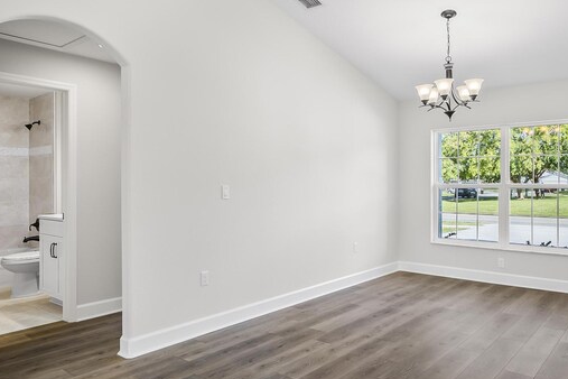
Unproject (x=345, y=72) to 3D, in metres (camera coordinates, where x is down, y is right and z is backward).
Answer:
(-1.45, 0.76, -5.52)

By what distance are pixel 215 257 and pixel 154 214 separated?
744 mm

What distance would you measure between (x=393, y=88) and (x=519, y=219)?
92.7 inches

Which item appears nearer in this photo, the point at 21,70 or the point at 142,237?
the point at 142,237

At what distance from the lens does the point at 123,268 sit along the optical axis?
3.41 metres

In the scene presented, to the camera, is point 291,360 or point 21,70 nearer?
point 291,360

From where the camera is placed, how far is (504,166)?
5.70m

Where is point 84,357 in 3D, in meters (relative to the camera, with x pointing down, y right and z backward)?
(1.23, -1.47, -3.37)

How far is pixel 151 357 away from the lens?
11.0 ft

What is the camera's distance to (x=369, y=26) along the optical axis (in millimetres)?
4714

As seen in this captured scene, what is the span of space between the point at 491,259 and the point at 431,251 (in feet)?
2.62

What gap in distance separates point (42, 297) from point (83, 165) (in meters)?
1.81

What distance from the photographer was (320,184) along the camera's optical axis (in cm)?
515

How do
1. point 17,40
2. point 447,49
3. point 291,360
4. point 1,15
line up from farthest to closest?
point 447,49, point 17,40, point 291,360, point 1,15

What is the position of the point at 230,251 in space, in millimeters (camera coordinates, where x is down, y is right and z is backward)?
(565, -488, -4116)

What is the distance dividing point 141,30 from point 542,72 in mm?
4386

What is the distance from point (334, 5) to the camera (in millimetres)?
4434

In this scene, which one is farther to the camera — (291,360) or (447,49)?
(447,49)

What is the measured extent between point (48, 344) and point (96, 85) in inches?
95.6

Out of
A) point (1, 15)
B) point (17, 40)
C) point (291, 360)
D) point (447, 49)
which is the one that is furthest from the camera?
point (447, 49)

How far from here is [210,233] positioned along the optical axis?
12.9 ft

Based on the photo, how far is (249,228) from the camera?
4289mm

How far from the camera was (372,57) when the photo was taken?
539 cm
